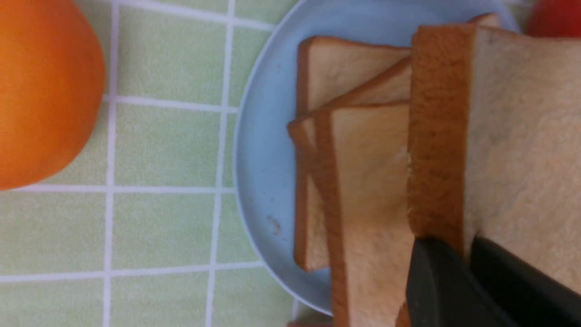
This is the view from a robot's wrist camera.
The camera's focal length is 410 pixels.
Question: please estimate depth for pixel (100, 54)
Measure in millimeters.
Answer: It's 144 mm away.

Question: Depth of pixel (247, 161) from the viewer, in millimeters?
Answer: I'd estimate 196 mm.

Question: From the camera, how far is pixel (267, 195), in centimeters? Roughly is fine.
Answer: About 21 cm from the camera.

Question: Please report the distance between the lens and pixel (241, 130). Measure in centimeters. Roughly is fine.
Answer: Roughly 19 cm.

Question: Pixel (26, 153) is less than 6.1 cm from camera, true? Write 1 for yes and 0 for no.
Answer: 0

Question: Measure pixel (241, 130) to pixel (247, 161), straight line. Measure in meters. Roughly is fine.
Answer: approx 0.02 m

